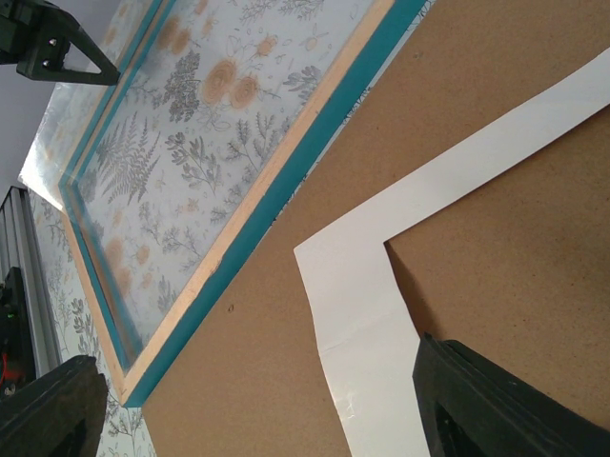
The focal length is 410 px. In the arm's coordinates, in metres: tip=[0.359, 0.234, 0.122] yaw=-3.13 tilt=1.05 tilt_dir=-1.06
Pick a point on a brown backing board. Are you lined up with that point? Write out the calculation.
Brown backing board: at (525, 267)
Spot straight below the gripper: (424, 393)
Gap right in the picture ≈ 0.046 m
Gap up in the picture ≈ 0.044 m
Picture right, in the arm's axes = (cos(yaw), sin(yaw)) = (cos(-3.13), sin(-3.13)) = (-1.000, -0.012)
Picture up, in the arm's axes = (-sin(yaw), cos(yaw)) = (0.012, -1.000)
Move = gap right · picture right + gap up · picture up = 0.046 · (-1.000, -0.012) + 0.044 · (0.012, -1.000) = (-0.045, -0.045) m
Target = tip + move = (0.359, 0.234) + (-0.045, -0.045) = (0.314, 0.189) m
Length of the move = √((-0.045)² + (-0.045)²) = 0.064 m
Lined up (within 0.02 m)? 0.064 ≥ 0.02, so no
